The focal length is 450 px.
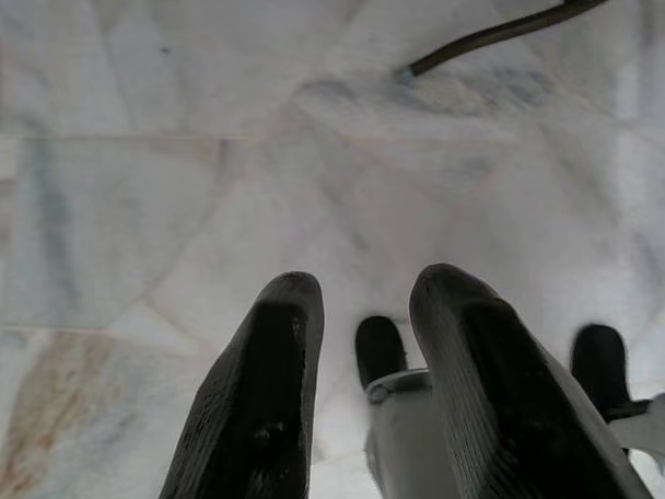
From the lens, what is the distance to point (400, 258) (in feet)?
2.151

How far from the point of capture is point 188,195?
0.691 m

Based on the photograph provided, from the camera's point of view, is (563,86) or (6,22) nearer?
(563,86)

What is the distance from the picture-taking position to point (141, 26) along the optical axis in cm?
79.7

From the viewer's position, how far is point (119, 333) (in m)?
0.678

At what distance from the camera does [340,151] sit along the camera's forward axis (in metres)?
0.679

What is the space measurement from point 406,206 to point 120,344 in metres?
0.480

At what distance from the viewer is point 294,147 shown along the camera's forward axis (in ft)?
2.252

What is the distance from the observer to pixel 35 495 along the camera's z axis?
26.29 inches

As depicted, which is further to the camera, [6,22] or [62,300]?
[6,22]

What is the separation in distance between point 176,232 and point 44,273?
0.730 feet

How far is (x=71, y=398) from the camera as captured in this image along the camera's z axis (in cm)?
67.5

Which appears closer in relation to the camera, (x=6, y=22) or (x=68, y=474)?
(x=68, y=474)

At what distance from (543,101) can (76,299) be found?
77.5cm

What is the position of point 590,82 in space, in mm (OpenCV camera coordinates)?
(387, -250, 665)

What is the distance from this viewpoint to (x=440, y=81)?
68.1 cm

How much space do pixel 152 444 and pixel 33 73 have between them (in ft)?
2.224

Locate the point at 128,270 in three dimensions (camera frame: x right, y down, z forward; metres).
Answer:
(-0.314, 0.033, 0.686)

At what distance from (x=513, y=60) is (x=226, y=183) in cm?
47.6

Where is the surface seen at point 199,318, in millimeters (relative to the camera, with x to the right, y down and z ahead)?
(-200, 105, 669)

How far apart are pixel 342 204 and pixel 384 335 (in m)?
0.202
